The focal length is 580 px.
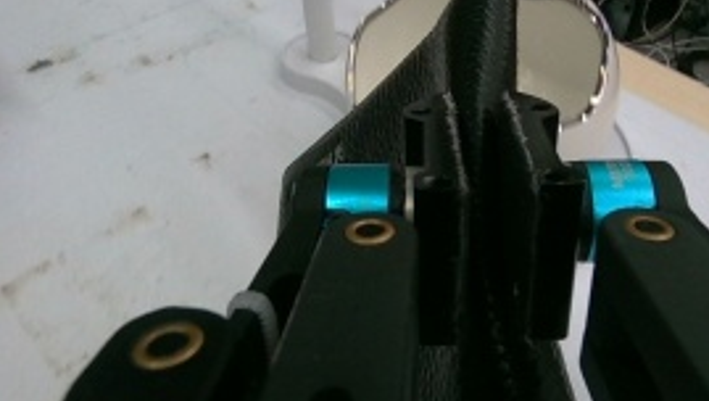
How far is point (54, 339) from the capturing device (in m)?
0.286

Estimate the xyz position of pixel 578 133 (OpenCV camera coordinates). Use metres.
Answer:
(0.095, -0.028, 0.233)

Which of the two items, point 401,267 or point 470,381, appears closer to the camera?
point 401,267

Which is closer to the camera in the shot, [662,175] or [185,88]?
[662,175]

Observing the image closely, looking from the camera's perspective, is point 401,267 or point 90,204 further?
point 90,204

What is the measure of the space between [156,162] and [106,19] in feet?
0.596

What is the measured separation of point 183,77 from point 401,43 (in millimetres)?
185

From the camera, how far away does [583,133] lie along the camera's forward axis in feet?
0.771

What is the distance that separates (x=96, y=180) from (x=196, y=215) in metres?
0.070

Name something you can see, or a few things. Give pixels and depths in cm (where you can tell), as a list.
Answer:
- wallet (475,83)
- bowl (557,38): 25.3 cm

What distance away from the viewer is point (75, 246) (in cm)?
32.3

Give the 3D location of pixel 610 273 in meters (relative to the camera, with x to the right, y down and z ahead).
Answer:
(0.033, 0.009, 0.070)

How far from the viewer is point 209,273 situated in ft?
0.999

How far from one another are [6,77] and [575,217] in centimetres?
44.7

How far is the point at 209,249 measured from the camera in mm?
314

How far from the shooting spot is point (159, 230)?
326 mm

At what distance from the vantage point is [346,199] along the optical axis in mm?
90

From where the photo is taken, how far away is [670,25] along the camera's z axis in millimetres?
1469
